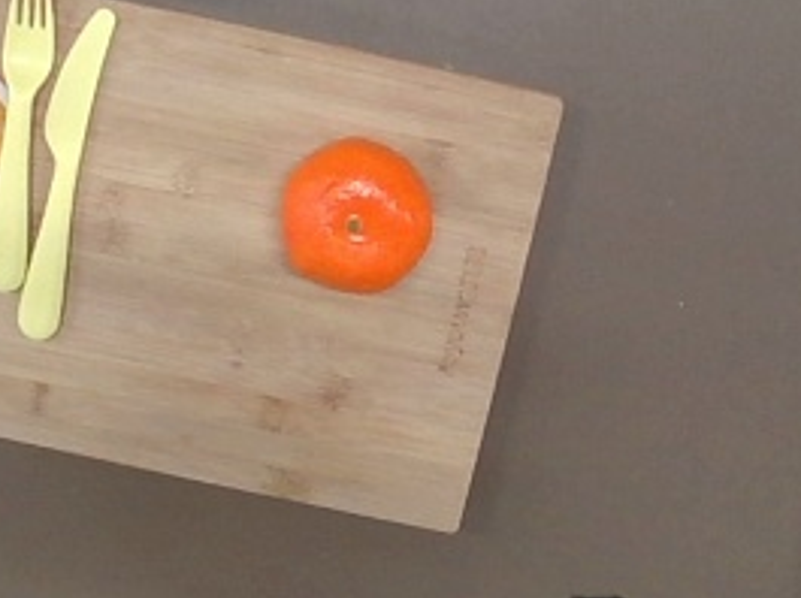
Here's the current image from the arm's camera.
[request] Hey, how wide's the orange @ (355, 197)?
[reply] Around 70 millimetres
